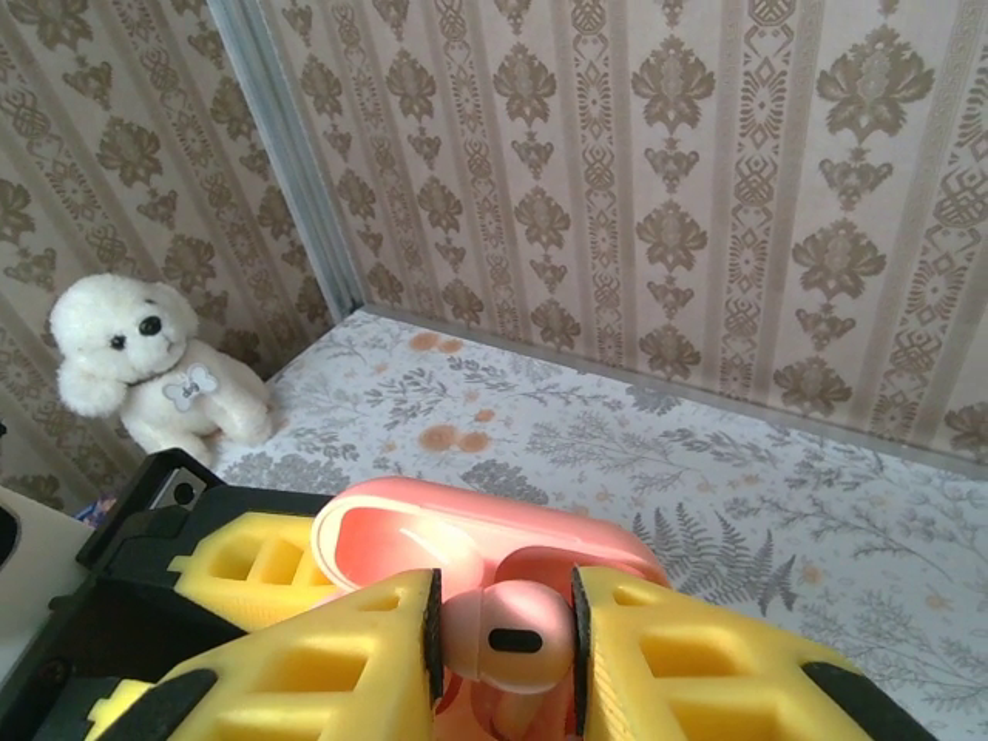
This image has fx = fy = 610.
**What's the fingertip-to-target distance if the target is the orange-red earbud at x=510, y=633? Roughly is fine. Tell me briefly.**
8 millimetres.

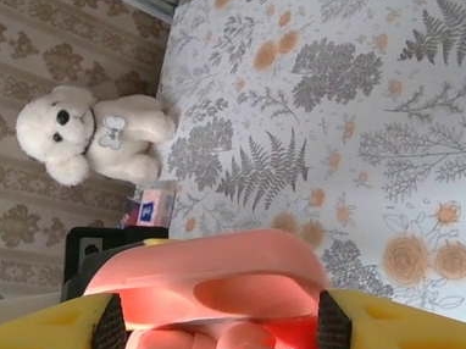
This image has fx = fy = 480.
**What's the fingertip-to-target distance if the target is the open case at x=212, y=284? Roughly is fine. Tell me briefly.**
9 millimetres.

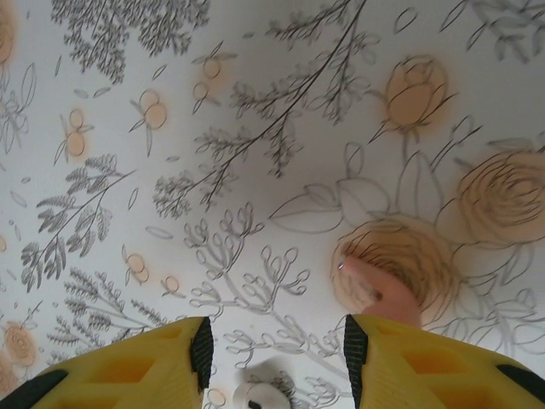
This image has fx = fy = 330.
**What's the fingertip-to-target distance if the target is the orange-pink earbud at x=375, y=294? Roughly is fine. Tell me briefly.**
37 millimetres.

